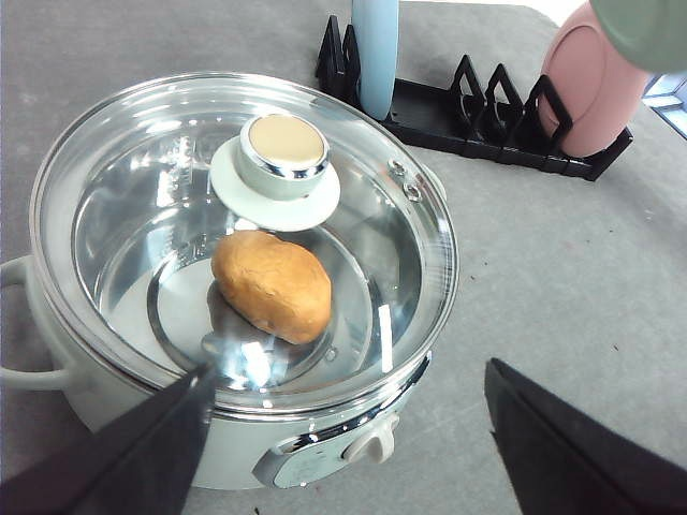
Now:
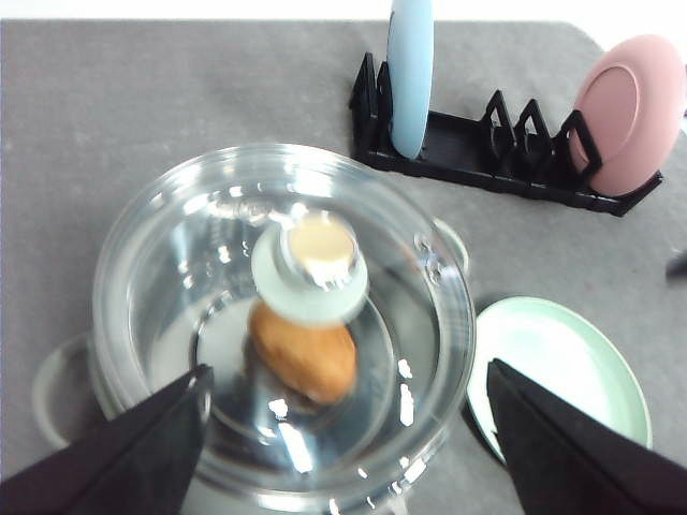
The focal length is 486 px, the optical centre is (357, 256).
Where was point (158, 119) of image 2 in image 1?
[113, 82]
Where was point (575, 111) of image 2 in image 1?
[543, 76]
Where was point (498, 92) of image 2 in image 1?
[466, 56]
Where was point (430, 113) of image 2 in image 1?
[399, 79]
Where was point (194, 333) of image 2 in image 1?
[154, 280]
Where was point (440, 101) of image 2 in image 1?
[408, 73]
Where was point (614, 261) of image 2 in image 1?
[590, 221]
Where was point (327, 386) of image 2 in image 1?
[303, 322]
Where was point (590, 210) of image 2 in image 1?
[564, 175]
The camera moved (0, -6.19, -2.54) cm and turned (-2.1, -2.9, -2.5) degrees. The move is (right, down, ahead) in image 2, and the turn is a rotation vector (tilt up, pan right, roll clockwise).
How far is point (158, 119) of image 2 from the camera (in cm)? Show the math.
In image 1: (113, 82)
Lens distortion: small
Without the rotation = (113, 82) rotated by (2.1, 2.9, 2.5) degrees = (148, 56)
Disparity in y = 56 − 119 = -63 px
Pixels from centre = 56 − 256 = -200 px
Depth = (focal length × move down − pixels from centre × move ahead) ÷ disparity = (486 × (-6.19) − (-200) × (-2.54)) ÷ (-63) = (-3008.34 − 508) ÷ (-63) = -3516.34 ÷ (-63) = 55.8 cm
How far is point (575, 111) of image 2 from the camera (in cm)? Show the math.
In image 1: (543, 76)
Lens distortion: small
Without the rotation = (543, 76) rotated by (2.1, 2.9, 2.5) degrees = (583, 60)
Disparity in y = 60 − 111 = -51 px
Pixels from centre = 60 − 256 = -196 px
Depth = (focal length × move down − pixels from centre × move ahead) ÷ disparity = (486 × (-6.19) − (-196) × (-2.54)) ÷ (-51) = (-3008.34 − 497.84) ÷ (-51) = -3506.18 ÷ (-51) = 68.7 cm
